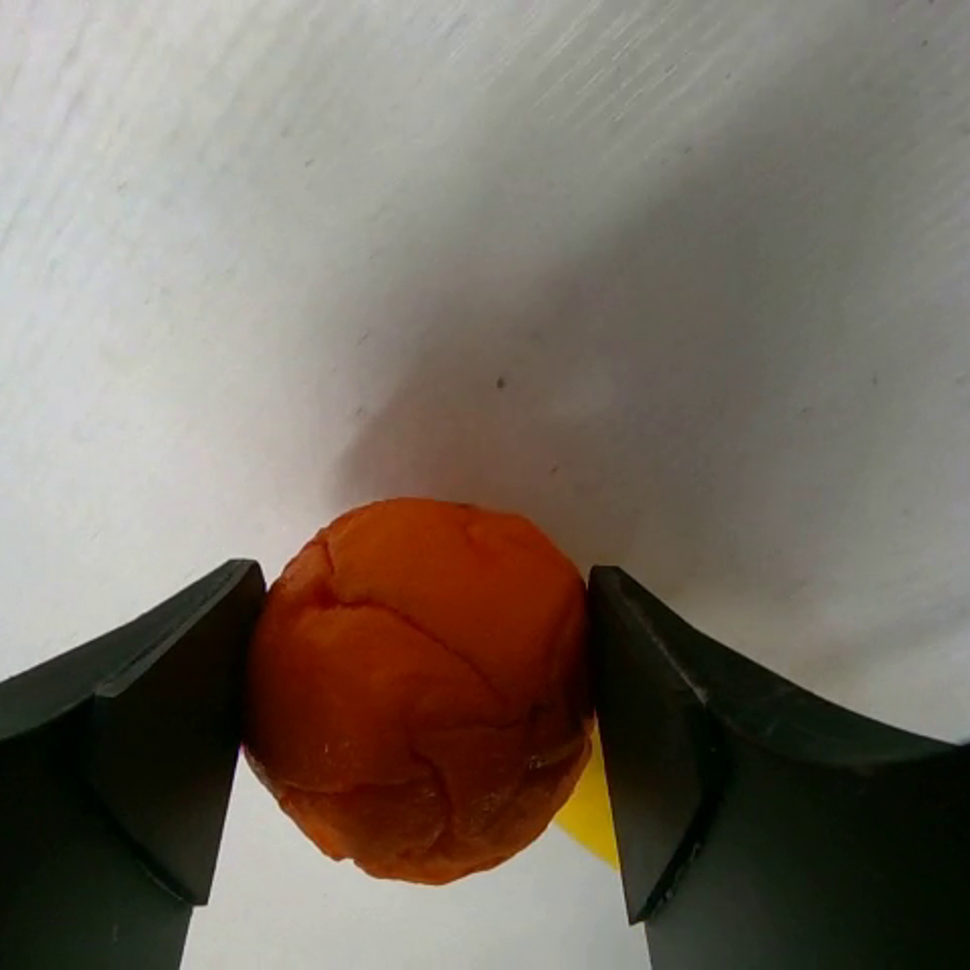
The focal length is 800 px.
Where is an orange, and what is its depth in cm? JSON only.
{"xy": [419, 708], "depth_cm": 11.3}
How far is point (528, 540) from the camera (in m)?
0.14
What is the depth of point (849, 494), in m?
0.15
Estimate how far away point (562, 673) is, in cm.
9.1
